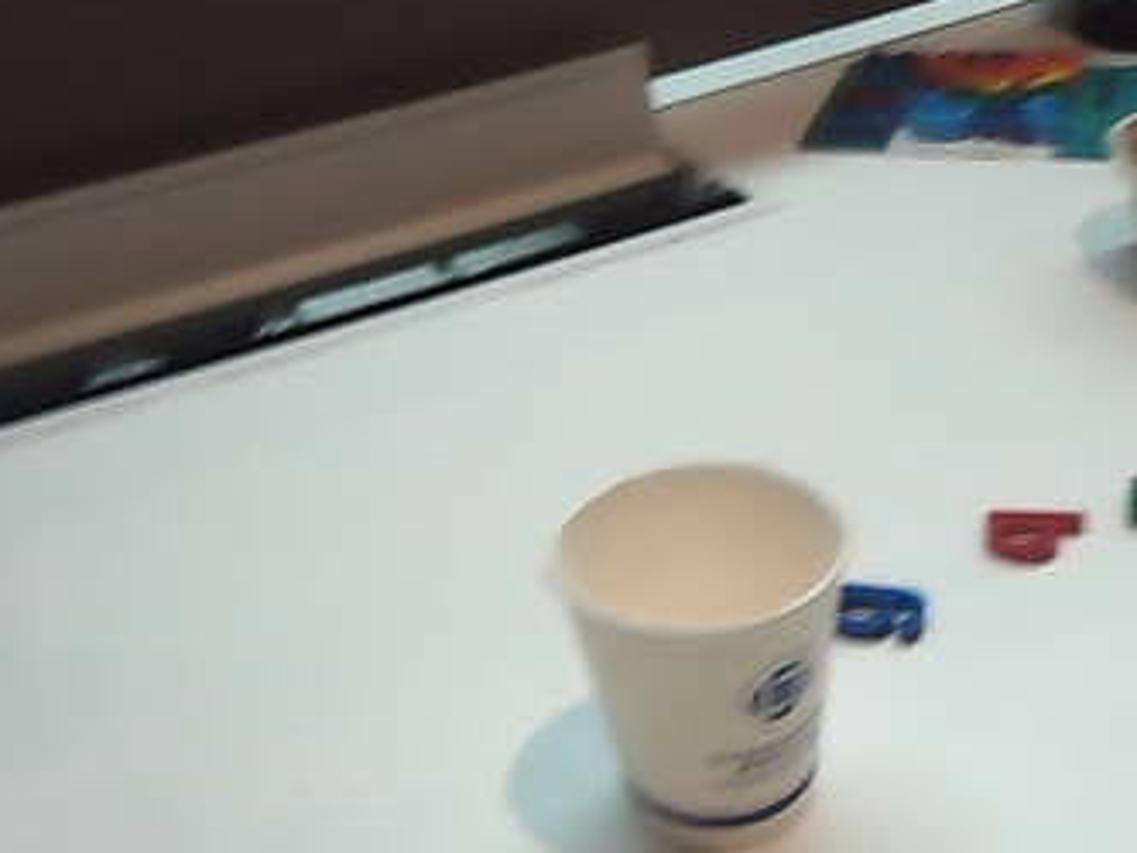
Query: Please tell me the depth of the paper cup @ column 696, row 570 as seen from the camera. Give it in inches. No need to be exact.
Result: ~17 in
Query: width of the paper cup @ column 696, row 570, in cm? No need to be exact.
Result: ~6 cm
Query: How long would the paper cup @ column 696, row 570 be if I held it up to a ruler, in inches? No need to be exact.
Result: ~4 in
